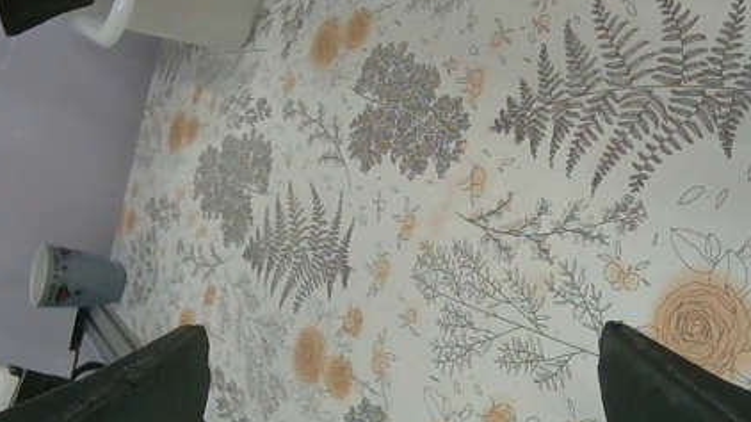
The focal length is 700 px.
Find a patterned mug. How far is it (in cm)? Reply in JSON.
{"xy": [66, 276], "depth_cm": 75.6}
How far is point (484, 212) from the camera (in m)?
0.39
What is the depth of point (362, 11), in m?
0.51
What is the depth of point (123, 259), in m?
0.82
